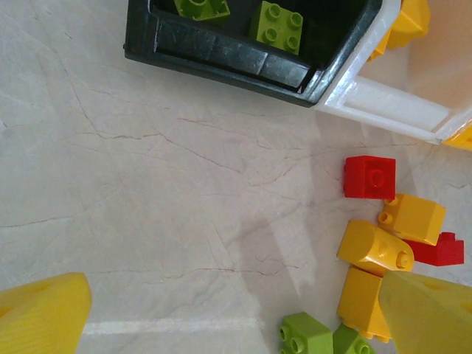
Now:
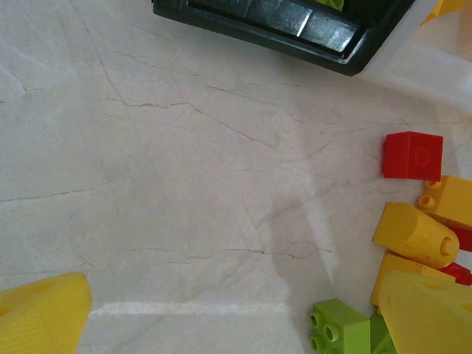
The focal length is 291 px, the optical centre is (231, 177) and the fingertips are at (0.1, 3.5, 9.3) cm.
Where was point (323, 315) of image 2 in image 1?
[290, 329]
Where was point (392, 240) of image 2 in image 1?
[354, 255]
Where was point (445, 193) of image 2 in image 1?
[401, 210]
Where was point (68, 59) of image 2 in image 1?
[46, 97]
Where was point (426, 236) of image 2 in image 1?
[383, 250]
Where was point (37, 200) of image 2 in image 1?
[15, 228]
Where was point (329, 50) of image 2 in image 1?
[286, 86]
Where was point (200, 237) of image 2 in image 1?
[173, 258]
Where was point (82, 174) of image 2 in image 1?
[60, 202]
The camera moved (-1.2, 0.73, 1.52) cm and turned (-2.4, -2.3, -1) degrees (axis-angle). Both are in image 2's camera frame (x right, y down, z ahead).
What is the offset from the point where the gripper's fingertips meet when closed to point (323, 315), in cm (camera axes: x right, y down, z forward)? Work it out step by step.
In image 1: (290, 329)
Lens distortion: small
With the camera's turn undone = (290, 329) rotated by (2.4, 2.3, 1) degrees = (298, 316)
Parallax in x = 298 - 323 = -25 px
Pixels from centre = 298 - 231 = 67 px
Depth = (focal length * move right - pixels from centre * move ahead) / parallax = (291 * (-1.2) - 67 * 1.52) / (-25) = (-349.2 - 101.84) / (-25) = -451.04 / (-25) = 18.0 cm
Right of the camera = (x - centre x) * depth / focal length = (323 - 231) * 18.0 / 291 = 5.7 cm
Down from the camera = (y - centre y) * depth / focal length = (315 - 177) * 18.0 / 291 = 8.5 cm
From the fingertips = (right, down, depth) - fingertips = (5.7, 8.5, 18.0) - (0.1, 3.5, 9.3) = (5.6, 5.0, 8.7) cm
Would closing now pinch that exact spot? no
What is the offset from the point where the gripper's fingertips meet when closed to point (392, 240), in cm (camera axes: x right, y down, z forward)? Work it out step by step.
In image 1: (354, 255)
Lens distortion: small
With the camera's turn undone = (354, 255) rotated by (2.4, 2.3, 1) degrees = (365, 246)
Parallax in x = 365 - 392 = -27 px
Pixels from centre = 365 - 231 = 134 px
Depth = (focal length * move right - pixels from centre * move ahead) / parallax = (291 * (-1.2) - 134 * 1.52) / (-27) = (-349.2 - 203.68) / (-27) = -552.88 / (-27) = 20.5 cm
Right of the camera ~ 11.5 cm
Down from the camera ~ 4.5 cm
From the fingertips = (right, down, depth) - fingertips = (11.5, 4.5, 20.5) - (0.1, 3.5, 9.3) = (11.4, 1.0, 11.2) cm
Would closing now pinch that exact spot? no
